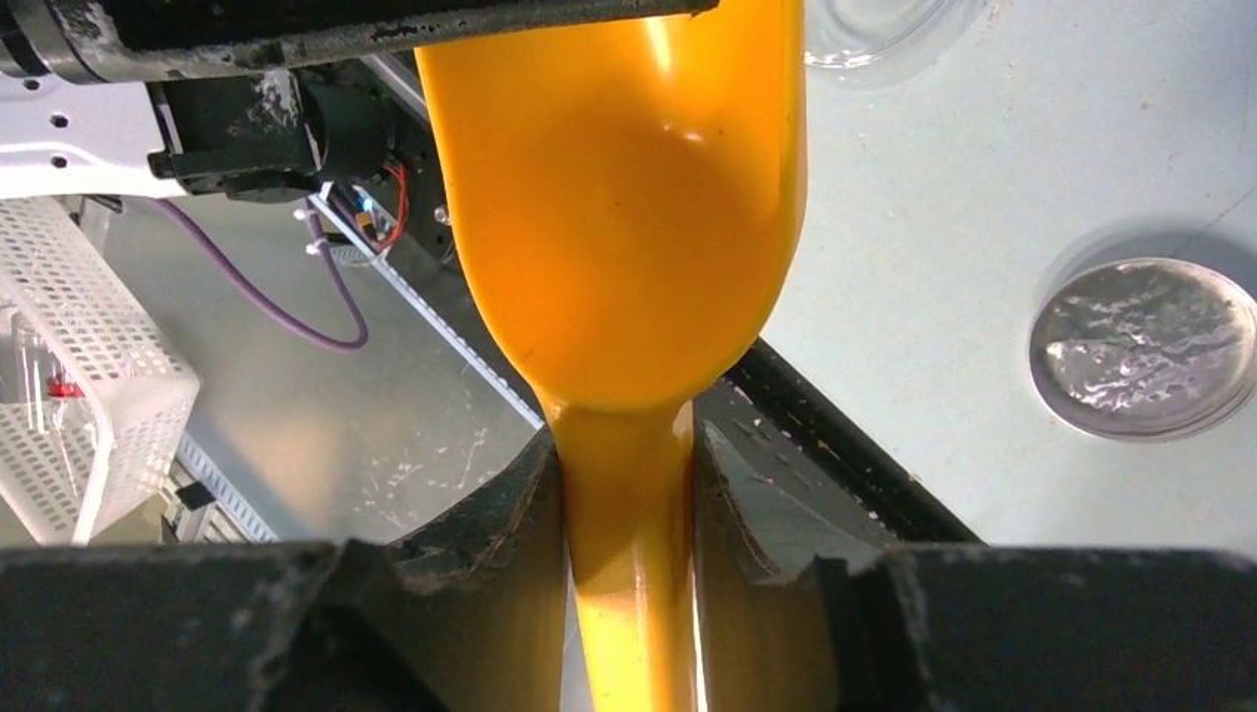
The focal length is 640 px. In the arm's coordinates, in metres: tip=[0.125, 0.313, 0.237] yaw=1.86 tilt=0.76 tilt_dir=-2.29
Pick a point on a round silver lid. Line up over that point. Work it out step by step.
Round silver lid: at (1145, 330)
Going straight down, the gripper lands at: (828, 291)
Gap right in the image ≈ 0.141 m
Gap up in the image ≈ -0.009 m
Image right, in the arm's axes = (cos(yaw), sin(yaw)) = (cos(1.86), sin(1.86)) = (-0.285, 0.958)
Image up, in the arm's axes = (-sin(yaw), cos(yaw)) = (-0.958, -0.285)
Move = gap right · image right + gap up · image up = 0.141 · (-0.285, 0.958) + (-0.009) · (-0.958, -0.285) = (-0.032, 0.138) m
New position = tip + move = (0.125, 0.313) + (-0.032, 0.138) = (0.093, 0.451) m
Length of the move = √((-0.032)² + 0.138²) = 0.142 m
Already lined up (within 0.02 m)? 0.142 ≥ 0.02, so no
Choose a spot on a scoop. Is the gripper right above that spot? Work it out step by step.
Scoop: at (617, 126)
Going straight down, the gripper lands at: (828, 291)
Gap right in the image ≈ 0.016 m, ignoring height (the point only appears left of the landing spot because of the viewpoint)
Gap up in the image ≈ 0.064 m
Image right, in the arm's axes = (cos(yaw), sin(yaw)) = (cos(1.86), sin(1.86)) = (-0.285, 0.958)
Image up, in the arm's axes = (-sin(yaw), cos(yaw)) = (-0.958, -0.285)
Move = gap right · image right + gap up · image up = 0.016 · (-0.285, 0.958) + 0.064 · (-0.958, -0.285) = (-0.066, -0.003) m
New position = tip + move = (0.125, 0.313) + (-0.066, -0.003) = (0.059, 0.310) m
Length of the move = √((-0.066)² + (-0.003)²) = 0.066 m
Lined up (within 0.02 m)? 0.066 ≥ 0.02, so no
